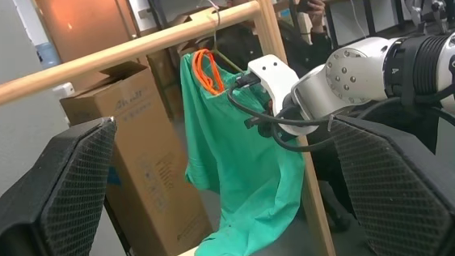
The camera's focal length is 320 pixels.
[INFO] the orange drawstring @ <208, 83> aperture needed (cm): 4
